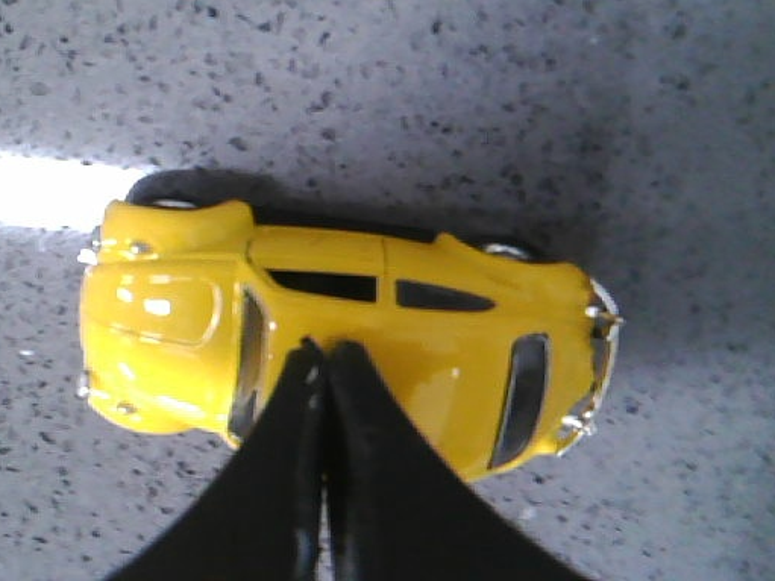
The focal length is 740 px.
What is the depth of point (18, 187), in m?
0.159
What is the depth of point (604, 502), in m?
0.173
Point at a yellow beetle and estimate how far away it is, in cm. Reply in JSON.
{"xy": [490, 345], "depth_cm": 13.0}
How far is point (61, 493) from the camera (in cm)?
17.5
